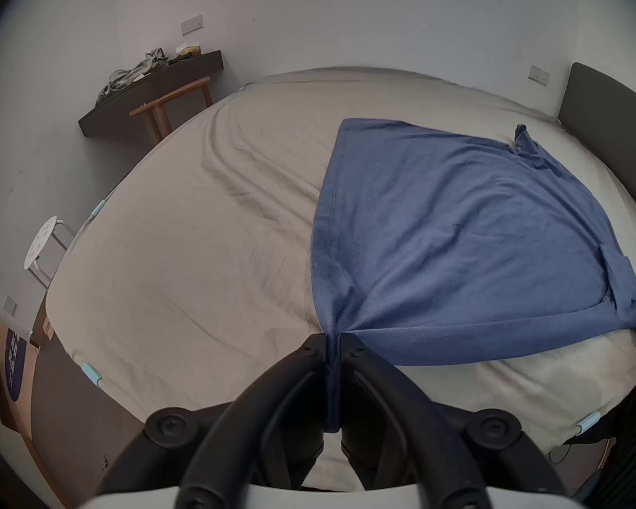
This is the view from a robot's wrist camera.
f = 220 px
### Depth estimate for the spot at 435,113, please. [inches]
~20.2 inches

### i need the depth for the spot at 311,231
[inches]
~10.6 inches

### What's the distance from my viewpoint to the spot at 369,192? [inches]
~11.9 inches

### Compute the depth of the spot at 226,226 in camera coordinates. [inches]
~11.3 inches

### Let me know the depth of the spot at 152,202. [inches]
~13.7 inches

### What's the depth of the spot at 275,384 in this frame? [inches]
~2.8 inches

